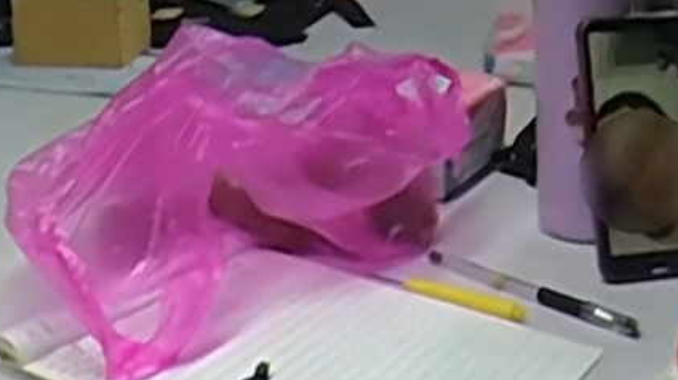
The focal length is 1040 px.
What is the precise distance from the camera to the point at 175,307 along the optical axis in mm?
556

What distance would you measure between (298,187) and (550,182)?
0.633 ft

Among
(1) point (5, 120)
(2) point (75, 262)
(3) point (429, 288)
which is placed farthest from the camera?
(1) point (5, 120)

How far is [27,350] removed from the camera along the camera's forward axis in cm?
56.1

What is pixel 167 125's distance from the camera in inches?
23.39

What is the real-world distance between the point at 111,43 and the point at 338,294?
2.164ft

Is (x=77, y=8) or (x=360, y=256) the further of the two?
(x=77, y=8)

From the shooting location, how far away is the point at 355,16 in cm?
144.9

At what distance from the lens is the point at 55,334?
22.68 inches

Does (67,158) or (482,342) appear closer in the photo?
(482,342)

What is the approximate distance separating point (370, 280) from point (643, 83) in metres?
0.210

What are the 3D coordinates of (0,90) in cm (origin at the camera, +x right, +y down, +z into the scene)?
(-35.4, -10.5, 108.8)

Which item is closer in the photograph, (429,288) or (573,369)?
(573,369)

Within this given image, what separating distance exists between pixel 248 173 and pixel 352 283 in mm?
101

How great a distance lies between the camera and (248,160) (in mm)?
596

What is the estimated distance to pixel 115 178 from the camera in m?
0.601

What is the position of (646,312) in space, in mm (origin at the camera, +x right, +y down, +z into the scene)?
(178, 71, 608)

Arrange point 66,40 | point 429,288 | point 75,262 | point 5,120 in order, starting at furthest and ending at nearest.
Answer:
point 66,40, point 5,120, point 429,288, point 75,262

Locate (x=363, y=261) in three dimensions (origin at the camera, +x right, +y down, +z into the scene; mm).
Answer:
(16, 45, 667)

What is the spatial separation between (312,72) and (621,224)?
21.2cm

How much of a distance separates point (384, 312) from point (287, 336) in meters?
0.062

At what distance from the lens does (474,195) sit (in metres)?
0.815

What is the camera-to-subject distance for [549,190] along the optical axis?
725mm
